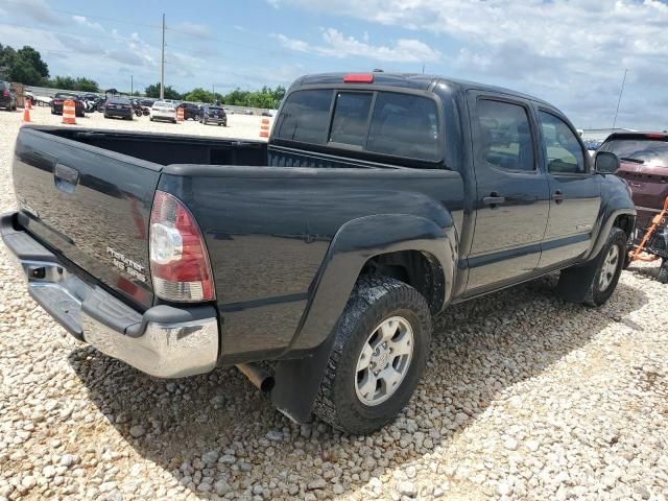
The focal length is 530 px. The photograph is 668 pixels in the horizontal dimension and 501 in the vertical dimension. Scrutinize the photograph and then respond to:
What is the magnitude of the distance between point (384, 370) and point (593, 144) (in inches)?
641

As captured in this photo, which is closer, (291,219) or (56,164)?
(291,219)

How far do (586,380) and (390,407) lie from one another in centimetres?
176

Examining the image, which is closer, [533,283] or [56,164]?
[56,164]

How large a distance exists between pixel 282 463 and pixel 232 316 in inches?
37.5

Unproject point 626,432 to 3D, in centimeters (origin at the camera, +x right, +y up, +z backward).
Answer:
(179, -112, -324)

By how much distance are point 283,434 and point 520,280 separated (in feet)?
7.34

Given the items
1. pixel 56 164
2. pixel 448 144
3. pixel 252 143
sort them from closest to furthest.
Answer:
pixel 56 164 → pixel 448 144 → pixel 252 143

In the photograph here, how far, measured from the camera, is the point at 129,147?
12.4ft

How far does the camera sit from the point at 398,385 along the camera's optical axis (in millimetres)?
2975

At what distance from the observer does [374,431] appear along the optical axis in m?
2.90

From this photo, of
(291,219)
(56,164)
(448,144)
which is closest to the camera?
(291,219)

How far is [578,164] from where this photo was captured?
4.50 m

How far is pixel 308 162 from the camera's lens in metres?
3.92

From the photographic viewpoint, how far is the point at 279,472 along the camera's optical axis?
2.56 m

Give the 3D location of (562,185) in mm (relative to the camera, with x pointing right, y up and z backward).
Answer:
(1784, 510, -4133)

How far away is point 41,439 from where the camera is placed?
2586 mm

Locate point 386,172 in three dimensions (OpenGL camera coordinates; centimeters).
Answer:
(26, 39, -265)

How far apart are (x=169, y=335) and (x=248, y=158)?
9.07ft

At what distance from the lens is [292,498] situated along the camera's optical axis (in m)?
2.41

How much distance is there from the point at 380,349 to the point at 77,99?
3406 centimetres

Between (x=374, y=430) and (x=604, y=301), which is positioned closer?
(x=374, y=430)

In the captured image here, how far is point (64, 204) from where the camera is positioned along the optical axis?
260cm
